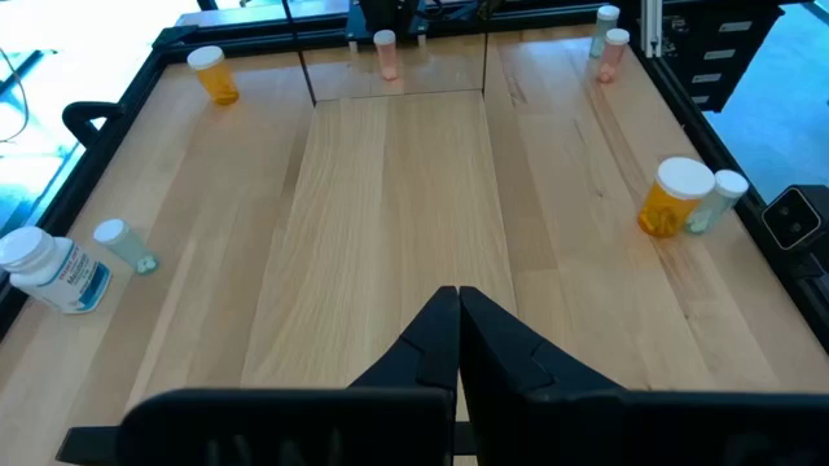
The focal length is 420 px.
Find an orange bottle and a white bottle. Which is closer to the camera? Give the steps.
Orange bottle: pixel (205, 58), depth ~ 54.6 cm
White bottle: pixel (56, 272), depth ~ 36.2 cm
Depths: 36.2 < 54.6
Closer to the camera: white bottle
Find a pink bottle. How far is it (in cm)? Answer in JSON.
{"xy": [617, 38], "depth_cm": 51.8}
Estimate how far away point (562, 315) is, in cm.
36.2
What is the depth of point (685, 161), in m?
0.369
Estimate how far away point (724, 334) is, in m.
0.342
